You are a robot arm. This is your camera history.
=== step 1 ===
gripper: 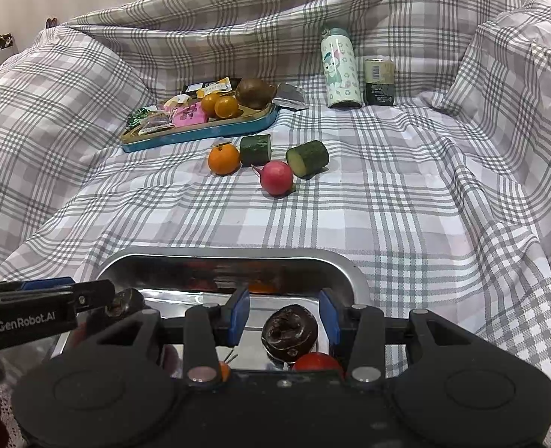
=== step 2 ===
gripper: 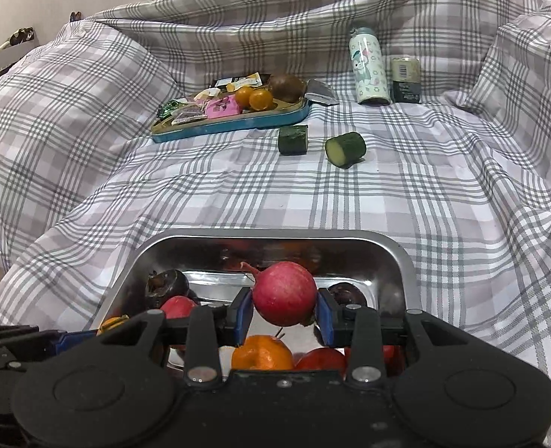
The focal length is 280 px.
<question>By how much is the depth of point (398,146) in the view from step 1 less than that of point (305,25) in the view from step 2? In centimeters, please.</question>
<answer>10.7 cm.</answer>
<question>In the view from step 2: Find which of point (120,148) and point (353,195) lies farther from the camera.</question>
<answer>Point (120,148).</answer>
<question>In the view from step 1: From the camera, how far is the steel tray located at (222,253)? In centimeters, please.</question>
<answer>Around 23.3 cm.</answer>
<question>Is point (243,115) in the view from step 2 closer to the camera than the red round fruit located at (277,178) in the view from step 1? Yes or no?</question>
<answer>No.</answer>
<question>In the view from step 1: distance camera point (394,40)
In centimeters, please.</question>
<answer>Around 41.9 cm.</answer>
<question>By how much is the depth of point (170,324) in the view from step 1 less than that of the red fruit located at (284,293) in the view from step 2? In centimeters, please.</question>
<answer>3.8 cm.</answer>
